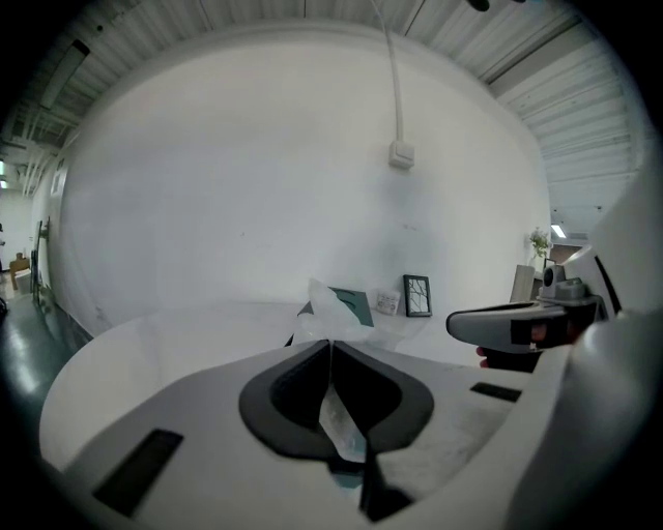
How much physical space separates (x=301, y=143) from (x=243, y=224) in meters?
0.331

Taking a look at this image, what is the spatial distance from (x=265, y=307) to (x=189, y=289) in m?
0.313

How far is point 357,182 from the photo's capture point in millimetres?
483

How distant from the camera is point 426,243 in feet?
1.769

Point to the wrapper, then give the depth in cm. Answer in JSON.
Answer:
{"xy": [334, 308], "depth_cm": 12.5}

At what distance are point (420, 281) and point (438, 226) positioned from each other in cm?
23.3

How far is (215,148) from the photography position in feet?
1.312

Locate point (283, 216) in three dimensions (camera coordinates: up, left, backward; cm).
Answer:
(15.2, 15.1, -46.8)

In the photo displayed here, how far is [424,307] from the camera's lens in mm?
509

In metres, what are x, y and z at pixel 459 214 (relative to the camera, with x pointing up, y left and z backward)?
(0.217, -0.550, -0.547)

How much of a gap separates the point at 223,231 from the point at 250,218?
10.2 centimetres

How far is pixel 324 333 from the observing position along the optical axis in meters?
0.114

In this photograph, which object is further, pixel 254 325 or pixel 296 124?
pixel 296 124

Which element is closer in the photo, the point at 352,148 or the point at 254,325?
the point at 254,325

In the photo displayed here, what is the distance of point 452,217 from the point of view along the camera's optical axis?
54.3cm

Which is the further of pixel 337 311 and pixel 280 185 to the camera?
pixel 280 185

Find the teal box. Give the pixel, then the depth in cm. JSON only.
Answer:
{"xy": [354, 303], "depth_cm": 39.2}

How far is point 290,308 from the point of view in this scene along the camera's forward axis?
47.1cm

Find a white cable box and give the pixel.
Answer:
[400, 154]

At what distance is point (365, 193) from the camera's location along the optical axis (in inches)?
19.30
